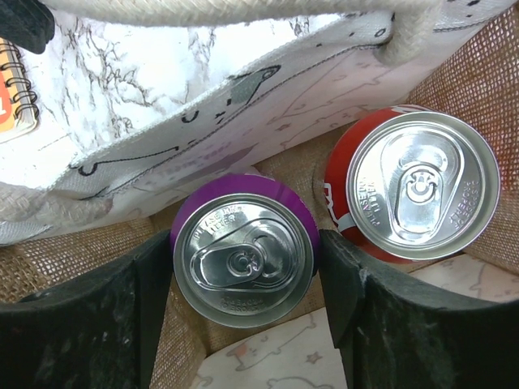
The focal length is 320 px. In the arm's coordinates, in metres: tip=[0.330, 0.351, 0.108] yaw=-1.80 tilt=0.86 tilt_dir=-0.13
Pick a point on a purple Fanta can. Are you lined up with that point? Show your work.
Purple Fanta can: at (246, 234)
Spot straight below the gripper: (246, 235)
Gap right in the picture ≈ 0.004 m
Gap up in the picture ≈ 0.004 m
Picture right, in the arm's axes = (cos(yaw), sin(yaw)) = (cos(-1.80), sin(-1.80)) = (-0.227, -0.974)
Picture up, in the arm's axes = (-sin(yaw), cos(yaw)) = (0.974, -0.227)
Move = gap right × picture right + gap up × picture up = 0.004 × (-0.227, -0.974) + 0.004 × (0.974, -0.227) = (0.003, -0.005) m
New position = tip + move = (0.330, 0.351) + (0.003, -0.005) = (0.333, 0.346) m
Distance to move = √(0.003² + (-0.005)²) = 0.006 m
Lined up (within 0.02 m)? 0.006 < 0.02, so yes
